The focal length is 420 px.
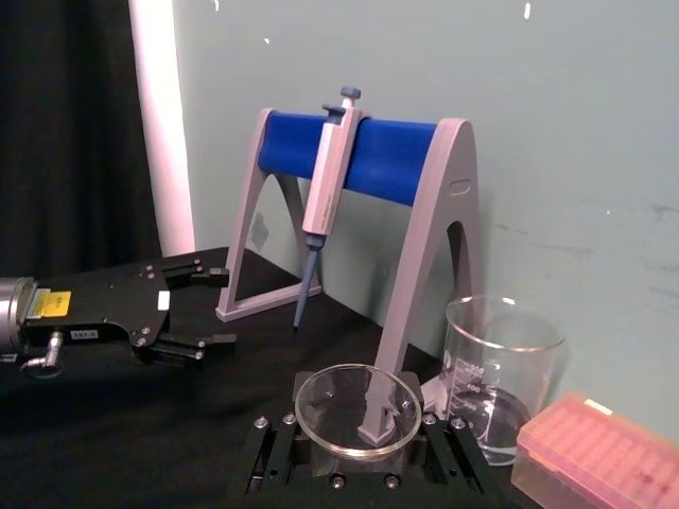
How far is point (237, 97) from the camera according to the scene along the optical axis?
764 mm

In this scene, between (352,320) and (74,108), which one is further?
(74,108)

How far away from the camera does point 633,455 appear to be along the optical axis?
294 millimetres

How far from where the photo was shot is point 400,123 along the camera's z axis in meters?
0.36

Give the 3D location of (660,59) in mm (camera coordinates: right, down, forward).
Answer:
(219, -132, 280)

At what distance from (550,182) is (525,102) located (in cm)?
7.3

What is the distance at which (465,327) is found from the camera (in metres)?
0.38

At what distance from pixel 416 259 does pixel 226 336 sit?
160 millimetres

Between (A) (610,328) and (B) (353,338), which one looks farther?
(B) (353,338)

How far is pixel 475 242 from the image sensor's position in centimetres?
37.1

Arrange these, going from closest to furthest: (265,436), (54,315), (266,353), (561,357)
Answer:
(265,436)
(54,315)
(561,357)
(266,353)

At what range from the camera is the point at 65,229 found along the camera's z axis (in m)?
0.88

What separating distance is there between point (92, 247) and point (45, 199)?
0.458 feet

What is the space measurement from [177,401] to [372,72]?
41.7cm

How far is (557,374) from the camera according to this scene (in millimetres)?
381

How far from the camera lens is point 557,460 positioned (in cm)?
29.4

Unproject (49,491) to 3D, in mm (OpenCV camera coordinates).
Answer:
(-214, 176, 308)

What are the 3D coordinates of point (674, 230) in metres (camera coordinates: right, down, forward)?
(0.239, -0.017, 0.293)

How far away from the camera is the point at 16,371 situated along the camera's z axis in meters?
0.44

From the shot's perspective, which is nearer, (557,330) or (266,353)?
(557,330)

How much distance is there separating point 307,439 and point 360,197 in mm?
443

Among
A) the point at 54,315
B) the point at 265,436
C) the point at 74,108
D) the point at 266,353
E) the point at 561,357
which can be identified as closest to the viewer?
the point at 265,436

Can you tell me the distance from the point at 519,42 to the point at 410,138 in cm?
12.5
